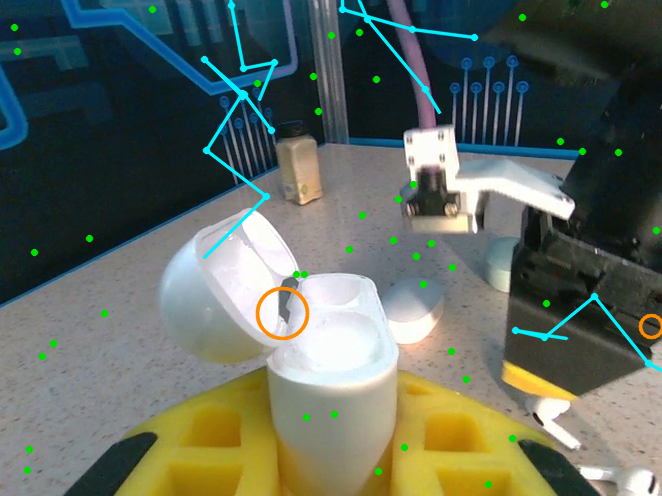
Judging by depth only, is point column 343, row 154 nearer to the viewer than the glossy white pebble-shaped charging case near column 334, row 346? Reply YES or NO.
NO
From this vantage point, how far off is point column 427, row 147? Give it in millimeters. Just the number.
177
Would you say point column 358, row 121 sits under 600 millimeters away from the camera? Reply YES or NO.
NO
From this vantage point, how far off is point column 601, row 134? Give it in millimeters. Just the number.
164
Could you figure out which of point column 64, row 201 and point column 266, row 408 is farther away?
point column 64, row 201
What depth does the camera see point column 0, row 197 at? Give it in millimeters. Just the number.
430
